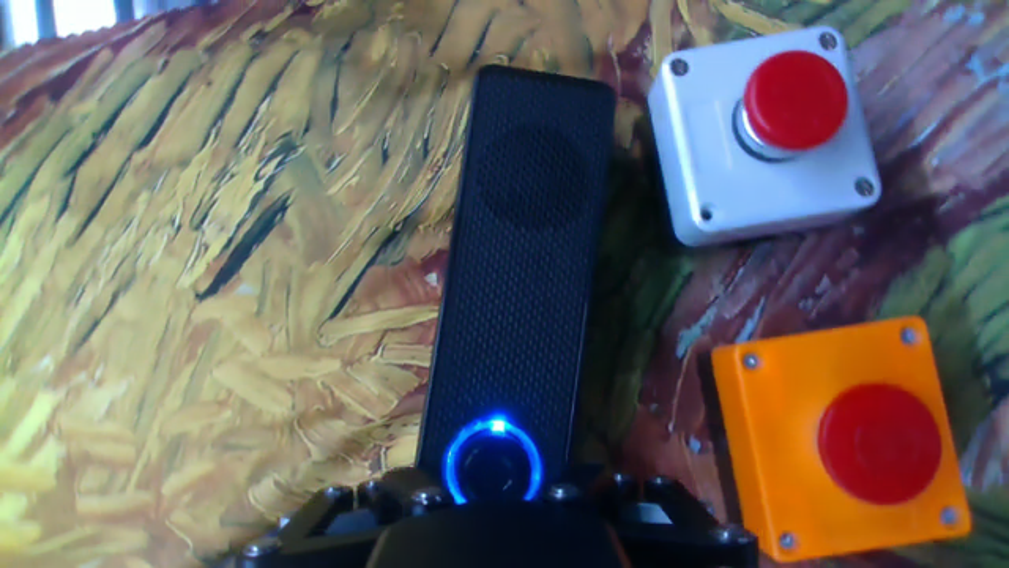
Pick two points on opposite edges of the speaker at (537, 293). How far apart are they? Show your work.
Actual size: about 5.6 cm
Edge pixels: (446, 279), (588, 301)
Size in pixels = sqrt((588 - 446)^2 + (301 - 279)^2) = 144 px
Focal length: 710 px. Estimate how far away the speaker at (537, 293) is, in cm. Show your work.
Distance from the camera = focal length * actual size / size in pixels = 710 * 5.6 / 144 = 27.6 cm
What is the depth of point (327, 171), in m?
0.341
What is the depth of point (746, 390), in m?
0.260
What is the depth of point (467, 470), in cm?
26.4
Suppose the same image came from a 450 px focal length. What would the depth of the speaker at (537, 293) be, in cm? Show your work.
Distance from the camera = focal length * actual size / size in pixels = 450 * 5.6 / 144 = 17.5 cm
